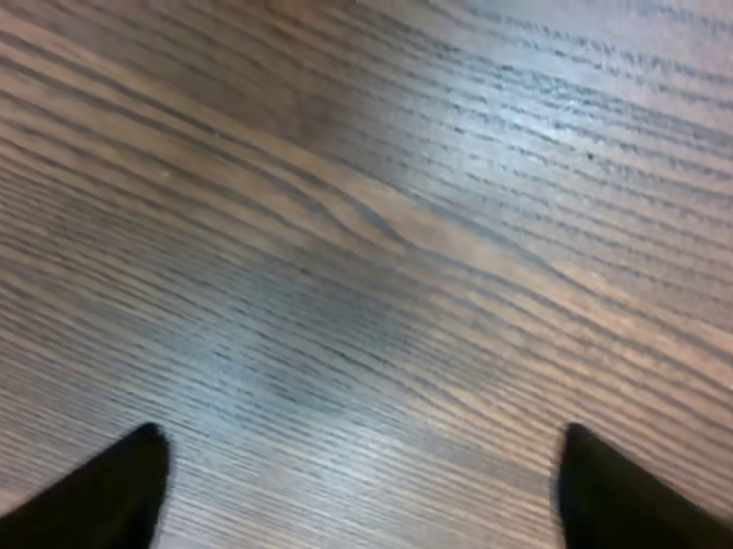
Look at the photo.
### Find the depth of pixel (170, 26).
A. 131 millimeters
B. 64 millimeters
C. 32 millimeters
A

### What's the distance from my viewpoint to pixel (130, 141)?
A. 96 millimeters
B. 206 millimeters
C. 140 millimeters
C

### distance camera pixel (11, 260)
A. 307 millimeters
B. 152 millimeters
B

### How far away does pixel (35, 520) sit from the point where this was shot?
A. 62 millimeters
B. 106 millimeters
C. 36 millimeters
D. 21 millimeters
A

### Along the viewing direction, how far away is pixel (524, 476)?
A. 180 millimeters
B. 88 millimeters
A

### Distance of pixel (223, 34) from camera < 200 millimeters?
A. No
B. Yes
B

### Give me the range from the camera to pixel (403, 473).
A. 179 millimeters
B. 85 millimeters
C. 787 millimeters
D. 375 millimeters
A

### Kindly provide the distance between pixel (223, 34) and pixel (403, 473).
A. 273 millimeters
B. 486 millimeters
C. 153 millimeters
C

